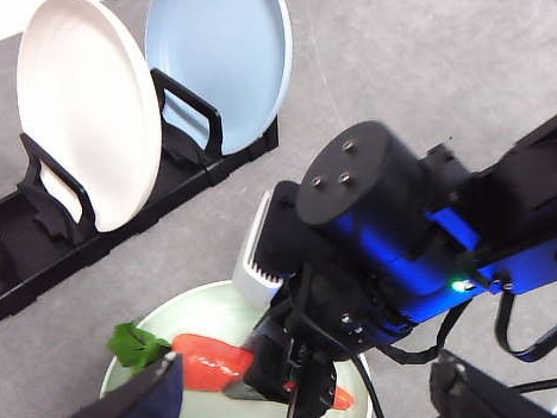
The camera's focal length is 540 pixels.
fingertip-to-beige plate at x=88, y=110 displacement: 19.8 centimeters left / 2.8 centimeters up / 38.6 centimeters forward.
